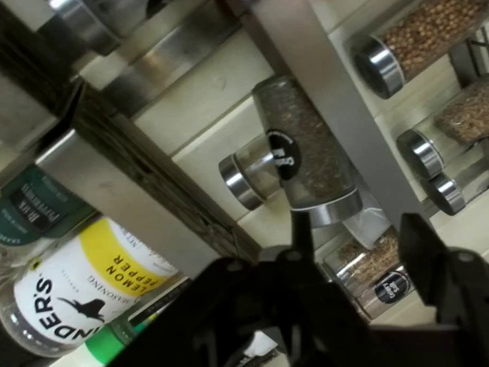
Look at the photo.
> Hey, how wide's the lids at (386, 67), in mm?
Roughly 43 millimeters.
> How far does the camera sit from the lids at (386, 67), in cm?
The depth is 25.4 centimeters.
